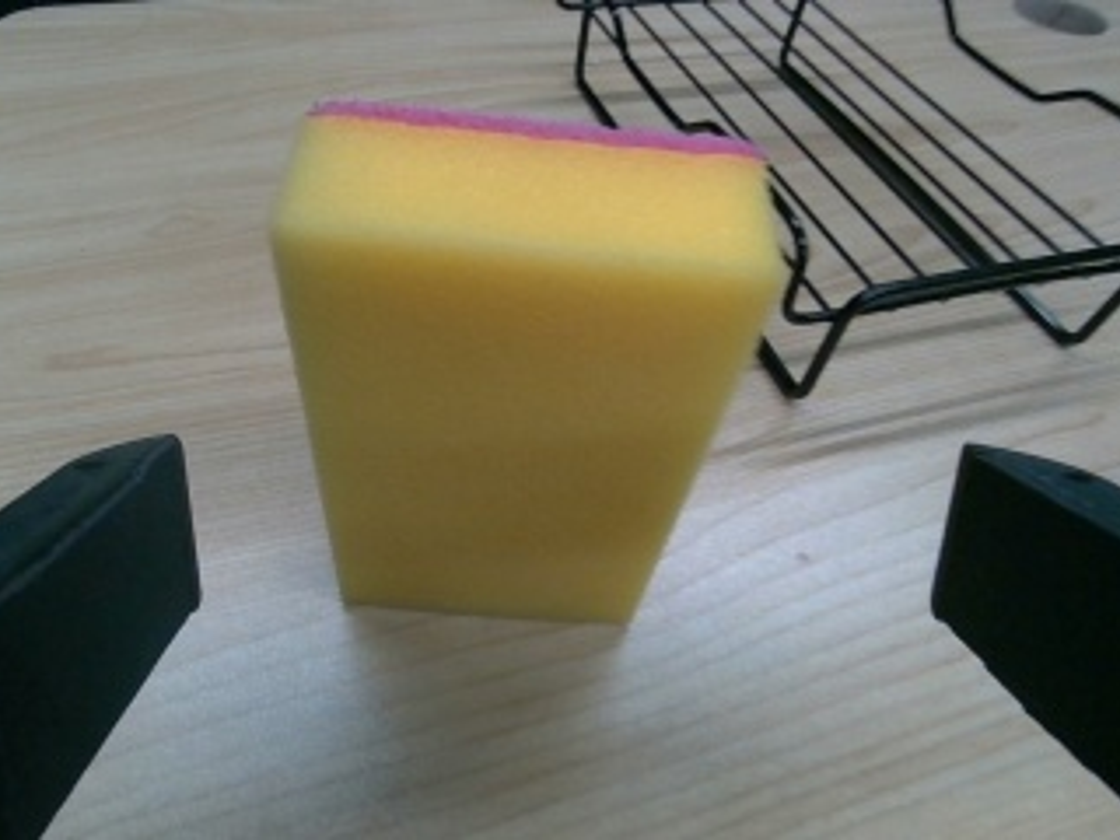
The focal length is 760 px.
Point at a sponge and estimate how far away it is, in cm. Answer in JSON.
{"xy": [530, 267], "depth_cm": 10.3}
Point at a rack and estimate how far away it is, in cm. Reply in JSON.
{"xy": [922, 218], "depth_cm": 29.7}
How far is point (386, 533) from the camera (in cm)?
15.5
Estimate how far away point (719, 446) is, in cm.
21.9
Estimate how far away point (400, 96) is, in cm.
32.5
